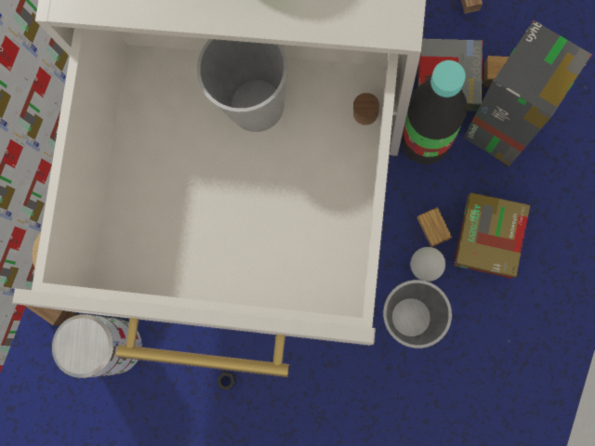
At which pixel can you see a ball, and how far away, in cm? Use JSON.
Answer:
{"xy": [428, 264], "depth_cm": 89.6}

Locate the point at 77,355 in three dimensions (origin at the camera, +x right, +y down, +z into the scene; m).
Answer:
(-0.230, 0.139, 0.825)

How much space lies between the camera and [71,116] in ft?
2.245

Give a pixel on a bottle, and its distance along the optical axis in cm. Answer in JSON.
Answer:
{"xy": [435, 114], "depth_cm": 79.2}

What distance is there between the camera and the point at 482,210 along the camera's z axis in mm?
914

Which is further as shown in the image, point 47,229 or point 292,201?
point 292,201

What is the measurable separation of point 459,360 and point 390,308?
0.110 metres

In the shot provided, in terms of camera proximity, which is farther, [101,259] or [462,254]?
[462,254]

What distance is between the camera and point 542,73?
2.465 feet

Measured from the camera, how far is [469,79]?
3.079 feet

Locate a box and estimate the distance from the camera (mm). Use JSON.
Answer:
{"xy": [525, 92], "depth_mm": 750}

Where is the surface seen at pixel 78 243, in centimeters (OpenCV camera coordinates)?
(-20.4, 1.9, 73.3)

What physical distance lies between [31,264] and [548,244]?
1219 millimetres

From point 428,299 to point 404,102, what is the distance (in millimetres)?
251

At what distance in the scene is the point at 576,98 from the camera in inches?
37.60

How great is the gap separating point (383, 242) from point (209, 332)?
0.234 m

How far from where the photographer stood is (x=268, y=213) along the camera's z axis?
2.552ft

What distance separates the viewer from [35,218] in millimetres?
1709

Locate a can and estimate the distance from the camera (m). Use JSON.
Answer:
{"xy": [92, 346], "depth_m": 0.825}

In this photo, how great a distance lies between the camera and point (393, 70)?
66.6 centimetres

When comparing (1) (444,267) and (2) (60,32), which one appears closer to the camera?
(2) (60,32)
